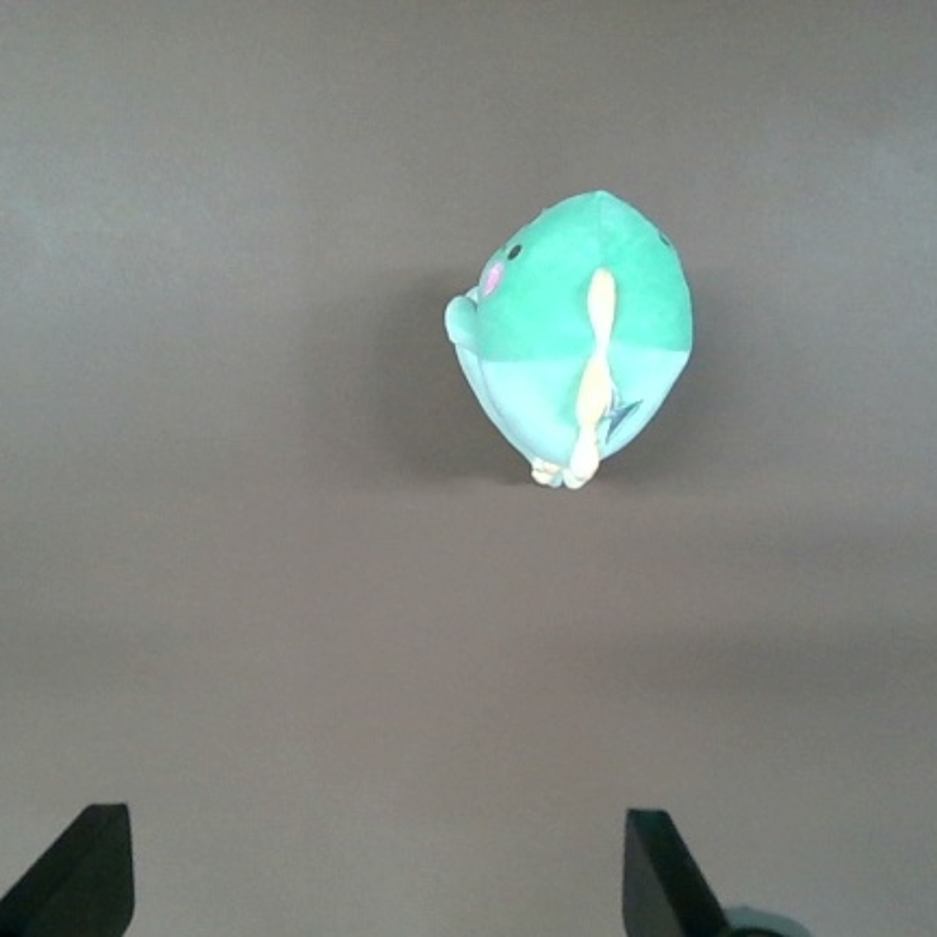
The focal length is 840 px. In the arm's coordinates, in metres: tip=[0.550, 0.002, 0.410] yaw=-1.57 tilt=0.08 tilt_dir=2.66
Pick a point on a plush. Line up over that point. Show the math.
Plush: pixel (569, 335)
Spot straight below the gripper: (442, 497)
Error right in the image ≈ 0.062 m
Error up in the image ≈ 0.101 m
Image right, in the arm's axes = (cos(yaw), sin(yaw)) = (cos(-1.57), sin(-1.57)) = (0.001, -1.000)
Image up, in the arm's axes = (-sin(yaw), cos(yaw)) = (1.000, 0.001)
Move = error right · image right + error up · image up = 0.062 · (0.001, -1.000) + 0.101 · (1.000, 0.001) = (0.101, -0.062) m
Goal = tip + move = (0.550, 0.002) + (0.101, -0.062) = (0.651, -0.060) m
Length of the move = √(0.101² + (-0.062)²) = 0.119 m
Lined up already (within 0.02 m)? 0.119 ≥ 0.02, so no
